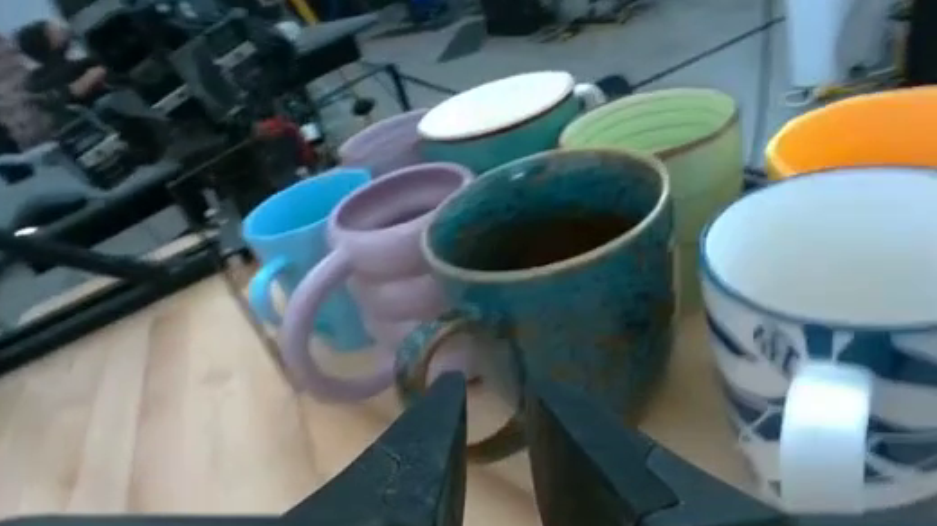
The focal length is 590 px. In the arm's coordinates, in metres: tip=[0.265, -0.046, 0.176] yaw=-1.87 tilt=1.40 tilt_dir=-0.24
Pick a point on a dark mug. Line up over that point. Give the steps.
Dark mug: pixel (568, 278)
Spot straight below the gripper: below the image
Error right in the image ~ 0.021 m
Error up in the image ~ 0.093 m
Image right, in the arm's axes = (cos(yaw), sin(yaw)) = (cos(-1.87), sin(-1.87)) = (-0.295, -0.956)
Image up, in the arm's axes = (-sin(yaw), cos(yaw)) = (0.956, -0.295)
Move = error right * image right + error up * image up = 0.021 * (-0.295, -0.956) + 0.093 * (0.956, -0.295) = (0.083, -0.048) m
Goal = tip + move = (0.265, -0.046) + (0.083, -0.048) = (0.348, -0.094) m
Length of the move = sqrt(0.083**2 + (-0.048)**2) = 0.096 m
Lined up before moving (within 0.02 m)? 0.096 >= 0.02, so no
